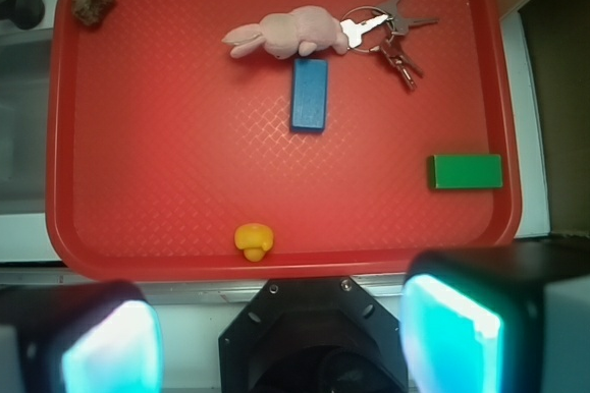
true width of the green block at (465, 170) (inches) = 1.2
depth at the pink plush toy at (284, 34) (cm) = 26.7
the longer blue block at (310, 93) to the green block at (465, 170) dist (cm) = 14.9
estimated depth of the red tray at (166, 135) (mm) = 297
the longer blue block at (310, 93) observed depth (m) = 0.288
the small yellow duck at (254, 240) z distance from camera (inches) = 10.8
